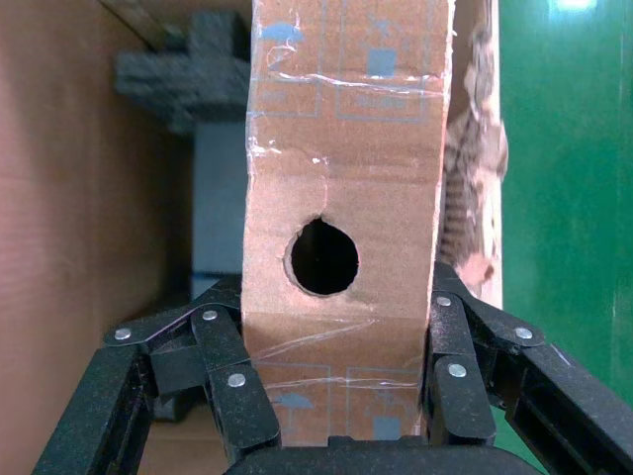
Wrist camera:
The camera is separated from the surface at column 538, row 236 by 459 mm.
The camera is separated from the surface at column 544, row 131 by 446 mm.
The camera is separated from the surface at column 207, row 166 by 446 mm.
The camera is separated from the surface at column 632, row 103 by 442 mm.
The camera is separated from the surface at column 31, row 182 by 240 mm.
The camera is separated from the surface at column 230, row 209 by 452 mm.
